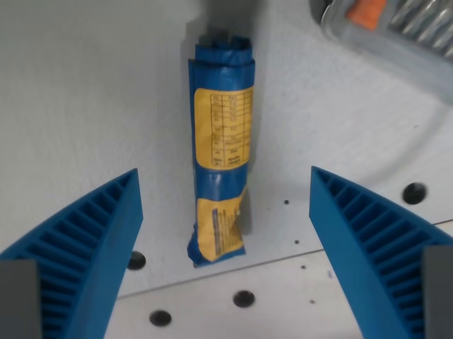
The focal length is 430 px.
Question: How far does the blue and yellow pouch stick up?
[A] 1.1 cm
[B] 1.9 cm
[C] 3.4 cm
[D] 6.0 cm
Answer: C

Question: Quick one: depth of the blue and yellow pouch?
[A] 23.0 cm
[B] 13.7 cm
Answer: A

